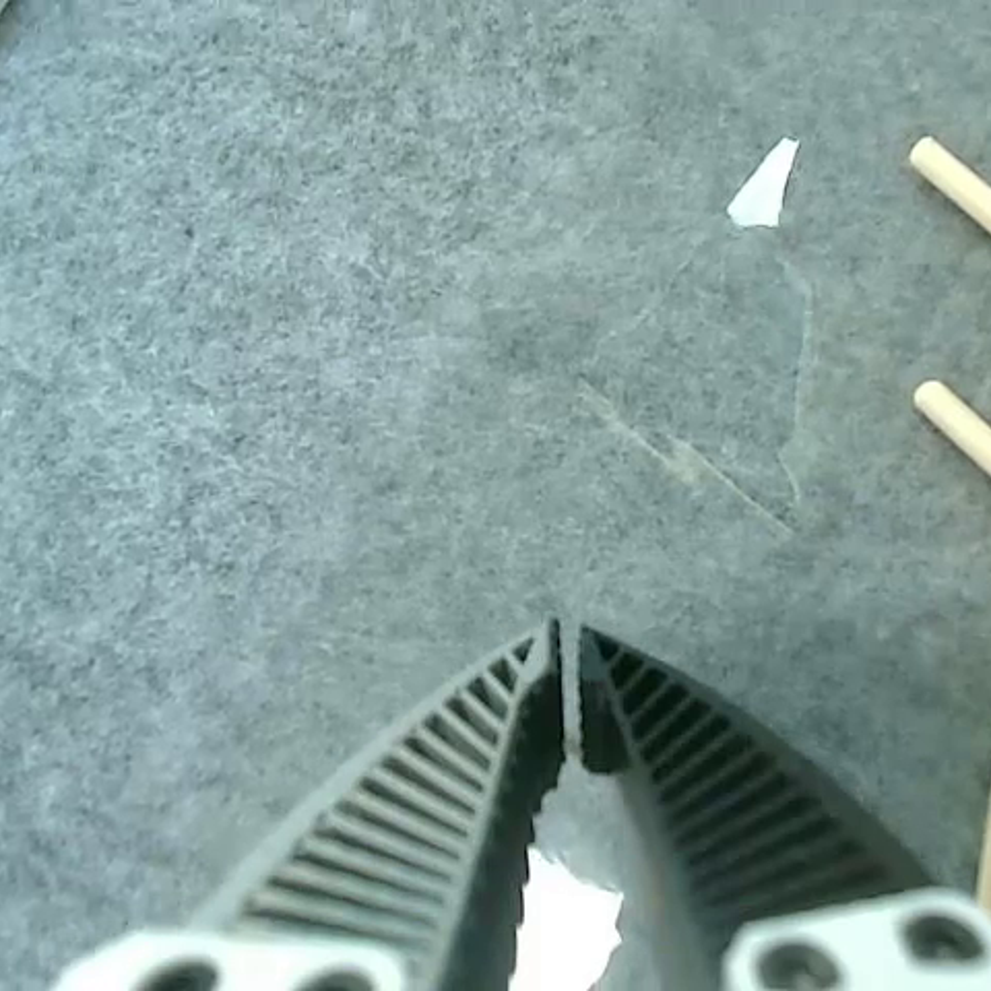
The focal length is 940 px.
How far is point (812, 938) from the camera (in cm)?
7.4
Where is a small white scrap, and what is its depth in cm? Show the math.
Pixel: (766, 184)
Endpoints: (750, 225), (770, 149)
Apparent size = √((770 - 750)² + (225 - 149)²) = 79 px
Physical size ≈ 1.3 cm
Depth = focal length × physical size / apparent size = 940 × 1.3 / 79 = 15.5 cm
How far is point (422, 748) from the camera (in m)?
0.103
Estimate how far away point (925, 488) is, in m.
0.142
